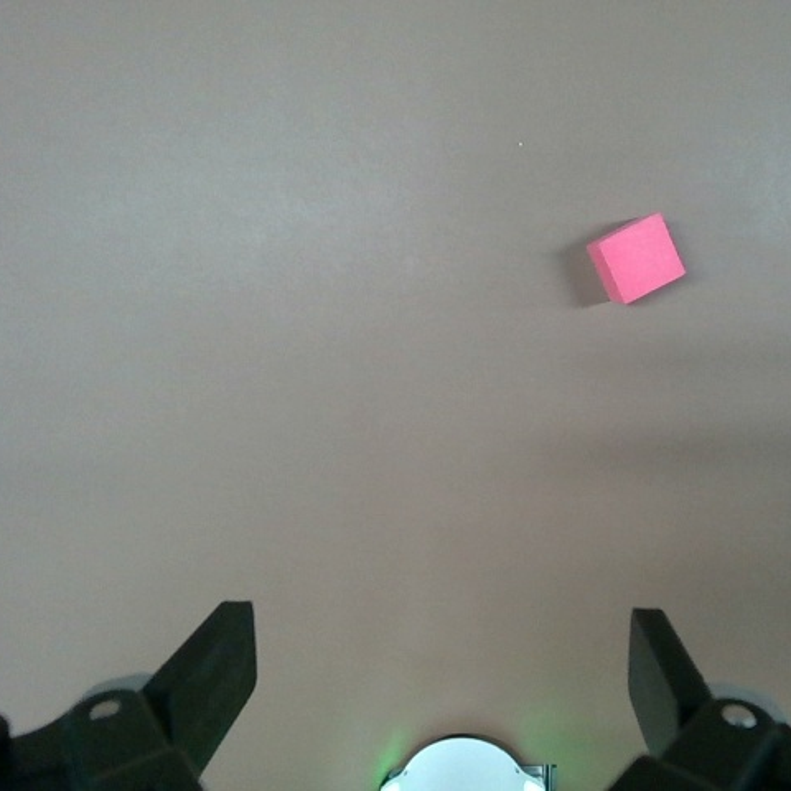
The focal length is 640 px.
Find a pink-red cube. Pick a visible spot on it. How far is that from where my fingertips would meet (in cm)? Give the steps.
Where the fingertips would meet: at (443, 644), depth: about 16.4 cm
Pink-red cube: at (636, 259), depth: about 55.9 cm
Forward = object depth - fingertip depth = 55.9 - 16.4 = 39.5 cm
Right of the fingertips: about 14.5 cm
Down from the fingertips: about -18.8 cm
Distance = sqrt(forward^2 + right^2 + down^2) = sqrt(39.5^2 + 14.5^2 + (-18.8)^2) = 46.1 cm
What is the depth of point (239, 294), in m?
0.618
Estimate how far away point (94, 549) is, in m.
0.670
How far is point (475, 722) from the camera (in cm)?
71.5
